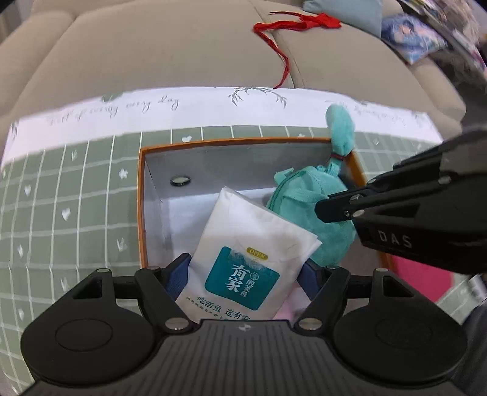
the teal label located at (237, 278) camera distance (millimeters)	121
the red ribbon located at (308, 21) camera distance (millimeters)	523
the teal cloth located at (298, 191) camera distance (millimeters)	180
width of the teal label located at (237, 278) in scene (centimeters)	3.5
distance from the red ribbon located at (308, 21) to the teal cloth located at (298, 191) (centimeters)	67.6
